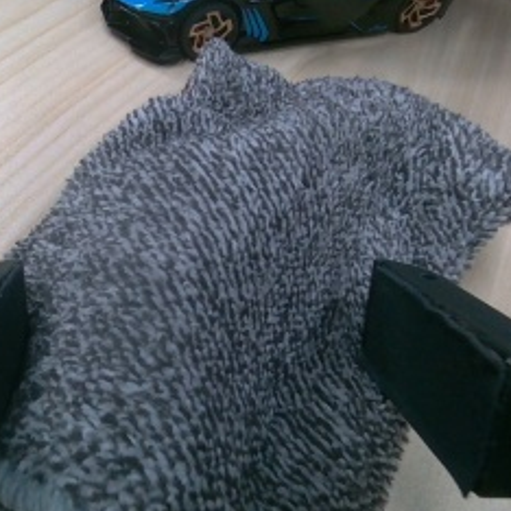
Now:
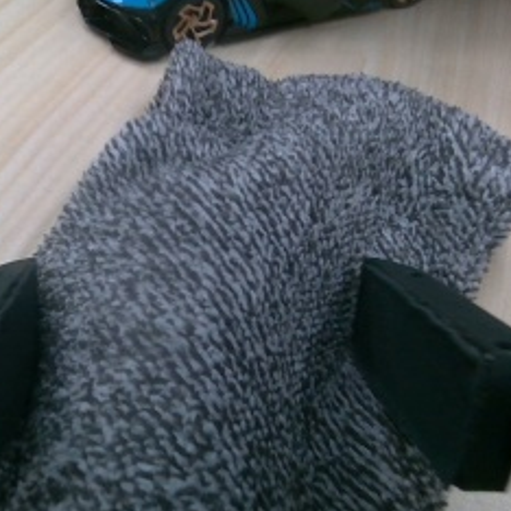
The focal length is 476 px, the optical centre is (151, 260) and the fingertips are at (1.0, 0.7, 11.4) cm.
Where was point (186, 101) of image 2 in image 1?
[207, 90]
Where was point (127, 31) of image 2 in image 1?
[146, 36]
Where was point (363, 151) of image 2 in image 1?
[362, 138]
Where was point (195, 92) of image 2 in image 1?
[216, 83]
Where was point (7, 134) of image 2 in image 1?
[41, 110]
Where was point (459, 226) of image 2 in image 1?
[445, 221]
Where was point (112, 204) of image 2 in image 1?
[123, 161]
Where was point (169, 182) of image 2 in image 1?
[174, 146]
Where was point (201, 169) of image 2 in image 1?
[206, 137]
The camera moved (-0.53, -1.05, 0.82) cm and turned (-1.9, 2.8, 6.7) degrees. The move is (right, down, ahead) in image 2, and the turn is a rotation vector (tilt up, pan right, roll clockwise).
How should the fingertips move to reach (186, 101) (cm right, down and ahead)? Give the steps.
Match in image 1: (207, 90)
Lens distortion: small
Corrected for the turn = (207, 90) rotated by (1.9, -2.8, -6.7) degrees = (163, 69)
Parallax in y = 69 − 101 = -32 px
Pixels from centre = 69 − 260 = -191 px
Depth = (focal length × move down − pixels from centre × move ahead) / parallax = (476 × (-1.05) − (-191) × 0.82) / (-32) = (-499.8 − (-156.62)) / (-32) = -343.18 / (-32) = 10.7 cm
Right of the camera = (x − centre x) × depth / focal length = (186 − 151) × 10.7 / 476 = 0.8 cm
Down from the camera = (y − centre y) × depth / focal length = (101 − 260) × 10.7 / 476 = -3.6 cm
From the fingertips = (right, down, depth) − fingertips = (0.8, -3.6, 10.7) − (1.0, 0.7, 11.4) = (-0.2, -4.3, -0.7) cm
Would the fingertips close on that exact spot? no
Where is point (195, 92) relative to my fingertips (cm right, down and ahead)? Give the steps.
Match in image 1: (216, 83)
Lens distortion: small
Corrected for the turn = (216, 83) rotated by (1.9, -2.8, -6.7) degrees = (171, 61)
Parallax in y = 61 − 92 = -31 px
Pixels from centre = 61 − 260 = -199 px
Depth = (focal length × move down − pixels from centre × move ahead) / parallax = (476 × (-1.05) − (-199) × 0.82) / (-31) = (-499.8 − (-163.18)) / (-31) = -336.62 / (-31) = 10.9 cm
Right of the camera = (x − centre x) × depth / focal length = (195 − 151) × 10.9 / 476 = 1.0 cm
Down from the camera = (y − centre y) × depth / focal length = (92 − 260) × 10.9 / 476 = -3.8 cm
From the fingertips = (right, down, depth) − fingertips = (1.0, -3.8, 10.9) − (1.0, 0.7, 11.4) = (0.0, -4.5, -0.5) cm
Would the fingertips close on that exact spot? no
